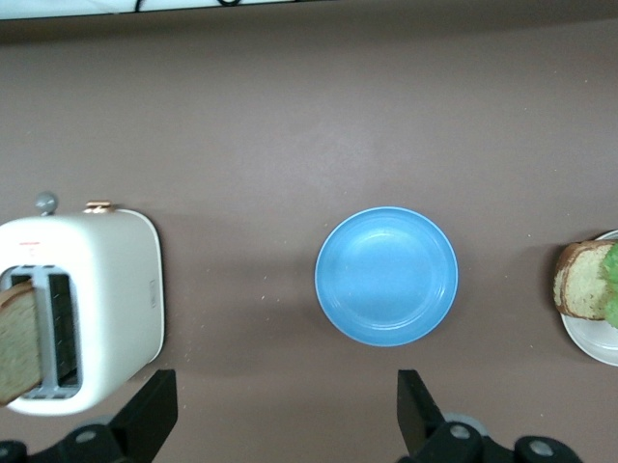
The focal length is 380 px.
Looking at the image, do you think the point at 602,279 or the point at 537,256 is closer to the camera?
the point at 602,279

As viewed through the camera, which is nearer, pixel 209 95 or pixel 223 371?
pixel 209 95

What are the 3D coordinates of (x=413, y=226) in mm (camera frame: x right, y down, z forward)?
(142, -13, 522)

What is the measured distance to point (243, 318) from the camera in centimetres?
56.0

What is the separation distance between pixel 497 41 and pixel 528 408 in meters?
0.534

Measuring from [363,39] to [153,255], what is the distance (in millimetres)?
421

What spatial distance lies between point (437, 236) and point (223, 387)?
0.391m

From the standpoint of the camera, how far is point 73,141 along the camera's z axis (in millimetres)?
545

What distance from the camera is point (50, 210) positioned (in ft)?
1.356

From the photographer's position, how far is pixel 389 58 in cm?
51.9

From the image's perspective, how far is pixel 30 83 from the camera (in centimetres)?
54.0

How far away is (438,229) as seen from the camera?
511 millimetres

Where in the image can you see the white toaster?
(87, 299)

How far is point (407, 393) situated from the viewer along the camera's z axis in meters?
0.134

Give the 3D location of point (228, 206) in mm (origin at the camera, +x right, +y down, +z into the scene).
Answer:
(-122, -42, 546)

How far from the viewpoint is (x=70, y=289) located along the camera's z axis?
0.401 metres

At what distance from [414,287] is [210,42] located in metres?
0.454
